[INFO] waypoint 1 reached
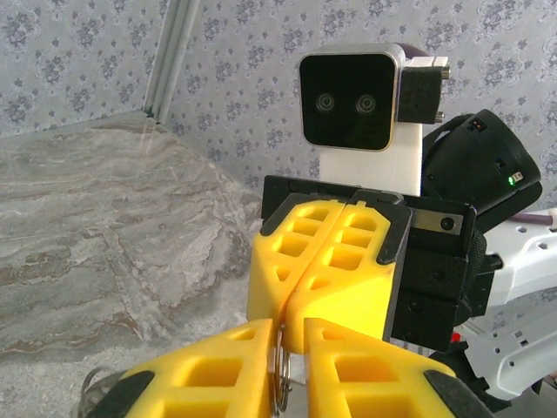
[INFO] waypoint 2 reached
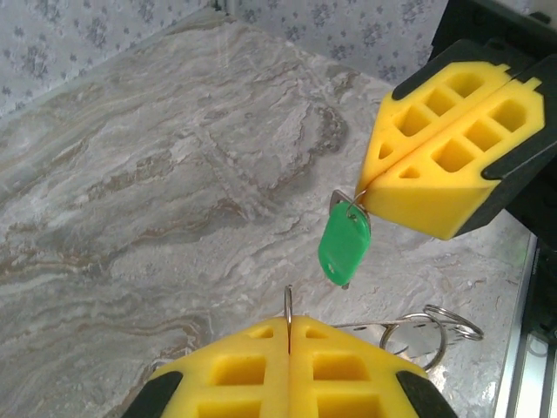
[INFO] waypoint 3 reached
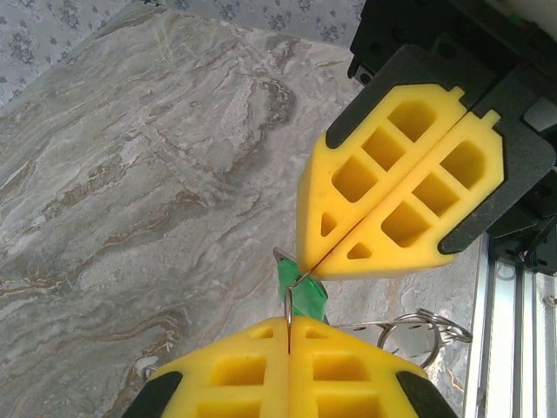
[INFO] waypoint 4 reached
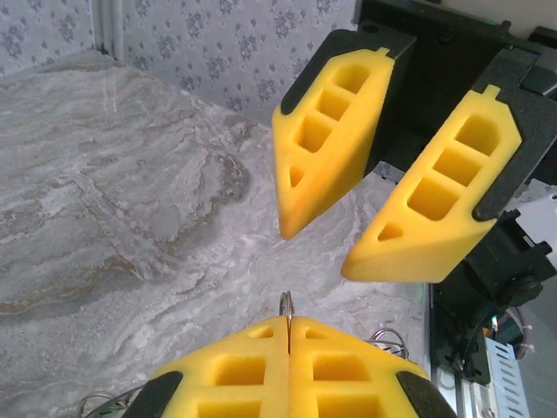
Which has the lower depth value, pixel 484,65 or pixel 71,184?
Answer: Pixel 484,65.
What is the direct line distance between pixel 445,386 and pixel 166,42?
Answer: 767 millimetres.
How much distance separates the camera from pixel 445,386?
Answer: 379 millimetres.
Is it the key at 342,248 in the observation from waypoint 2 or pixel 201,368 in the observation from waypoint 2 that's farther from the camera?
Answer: The key at 342,248 in the observation from waypoint 2.
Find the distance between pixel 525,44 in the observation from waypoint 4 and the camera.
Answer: 104 millimetres.
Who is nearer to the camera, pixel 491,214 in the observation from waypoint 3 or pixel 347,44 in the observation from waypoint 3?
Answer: Pixel 491,214 in the observation from waypoint 3.
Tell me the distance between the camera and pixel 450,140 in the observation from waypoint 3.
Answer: 94 millimetres.
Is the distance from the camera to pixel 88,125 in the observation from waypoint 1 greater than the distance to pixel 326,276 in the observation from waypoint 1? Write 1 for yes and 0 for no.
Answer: 1
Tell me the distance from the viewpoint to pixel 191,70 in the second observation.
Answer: 599 millimetres.
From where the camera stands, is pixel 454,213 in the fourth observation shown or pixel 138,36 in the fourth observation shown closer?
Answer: Pixel 454,213 in the fourth observation shown.
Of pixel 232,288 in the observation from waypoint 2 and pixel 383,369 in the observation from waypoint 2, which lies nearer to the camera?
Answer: Pixel 383,369 in the observation from waypoint 2.
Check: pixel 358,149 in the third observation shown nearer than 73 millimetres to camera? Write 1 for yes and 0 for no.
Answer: 0
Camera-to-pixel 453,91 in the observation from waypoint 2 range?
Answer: 120 millimetres.
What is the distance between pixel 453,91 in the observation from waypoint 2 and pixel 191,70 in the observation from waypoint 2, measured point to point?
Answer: 566 millimetres.
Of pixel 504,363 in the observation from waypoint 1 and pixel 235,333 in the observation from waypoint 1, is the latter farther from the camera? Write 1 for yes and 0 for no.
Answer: 0
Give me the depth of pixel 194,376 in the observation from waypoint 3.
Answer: 63 millimetres.
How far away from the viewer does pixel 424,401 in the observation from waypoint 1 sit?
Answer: 55 millimetres.
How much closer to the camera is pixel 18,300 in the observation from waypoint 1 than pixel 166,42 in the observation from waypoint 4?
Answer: 329 millimetres.
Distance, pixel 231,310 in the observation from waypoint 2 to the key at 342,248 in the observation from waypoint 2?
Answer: 255 millimetres.
